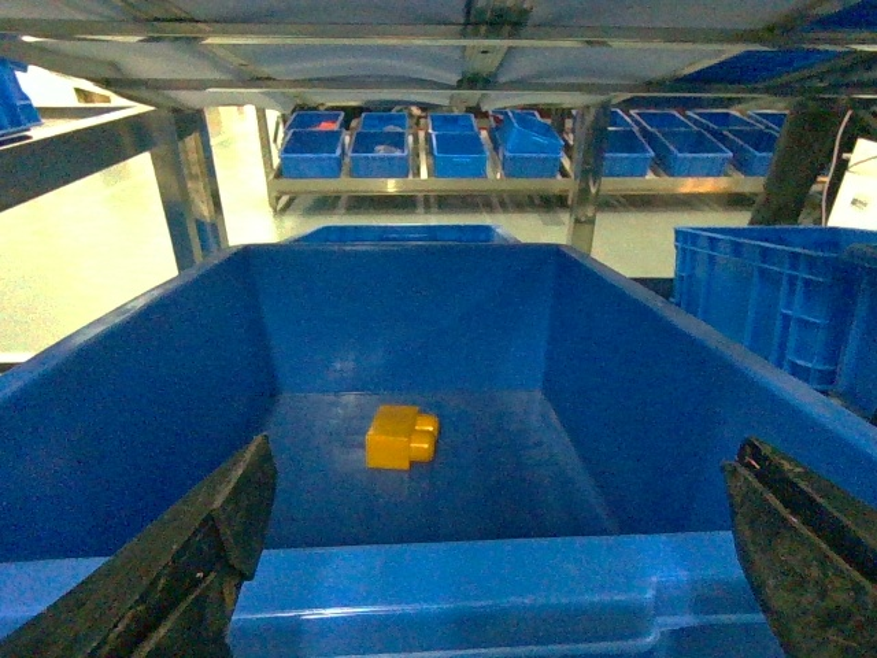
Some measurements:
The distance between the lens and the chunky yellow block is 48.2 centimeters.
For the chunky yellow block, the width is 6.2 centimeters.
